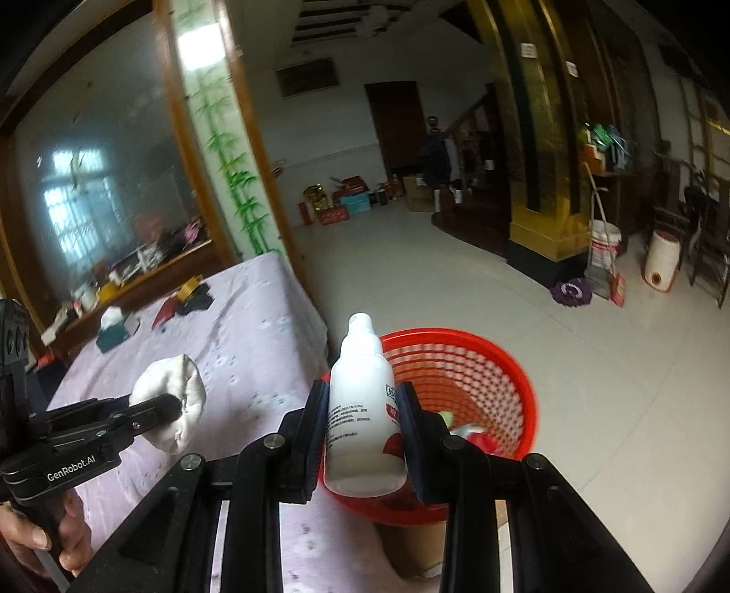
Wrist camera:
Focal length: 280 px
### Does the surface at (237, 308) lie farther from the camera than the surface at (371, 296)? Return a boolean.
false

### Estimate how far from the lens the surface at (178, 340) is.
50.4 centimetres

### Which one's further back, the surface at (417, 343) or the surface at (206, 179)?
the surface at (206, 179)

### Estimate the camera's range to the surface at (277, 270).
67.5 centimetres

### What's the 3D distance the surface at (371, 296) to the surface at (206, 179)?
136.6 centimetres

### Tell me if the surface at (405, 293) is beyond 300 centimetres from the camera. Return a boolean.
false

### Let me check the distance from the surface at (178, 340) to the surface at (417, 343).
49.2 centimetres

